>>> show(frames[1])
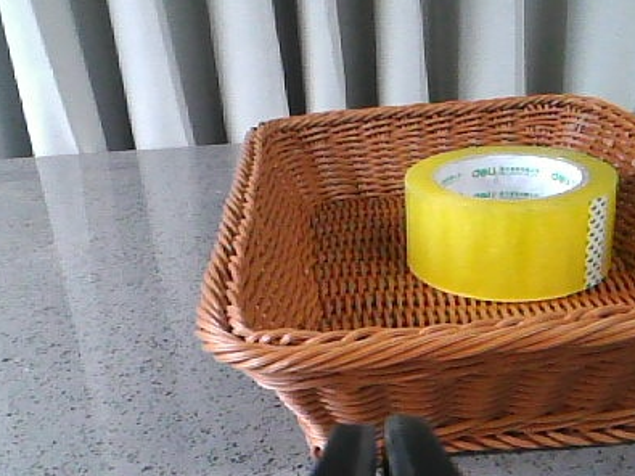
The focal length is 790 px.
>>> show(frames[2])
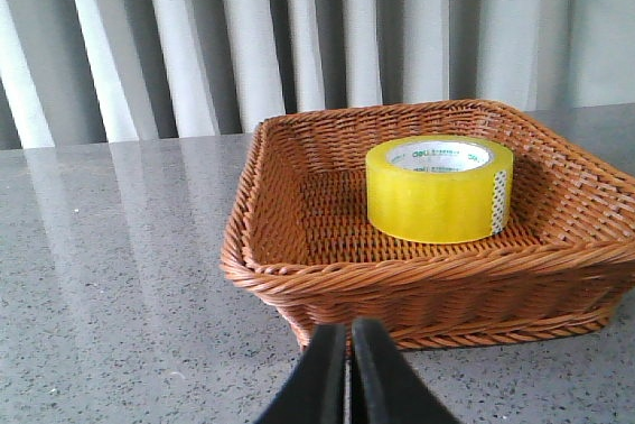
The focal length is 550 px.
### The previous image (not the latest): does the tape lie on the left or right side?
right

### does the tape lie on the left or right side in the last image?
right

